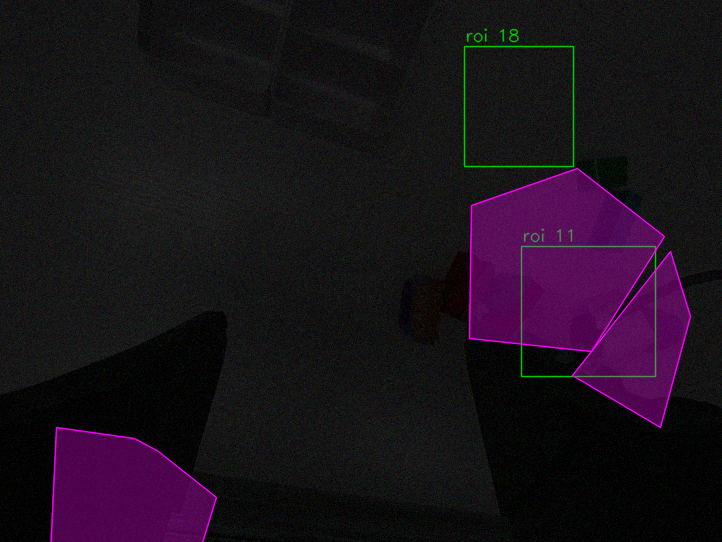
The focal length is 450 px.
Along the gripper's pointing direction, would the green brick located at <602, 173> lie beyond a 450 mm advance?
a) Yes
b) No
b
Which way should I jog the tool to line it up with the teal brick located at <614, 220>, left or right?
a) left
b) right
b
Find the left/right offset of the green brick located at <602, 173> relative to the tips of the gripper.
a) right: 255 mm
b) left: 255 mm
a
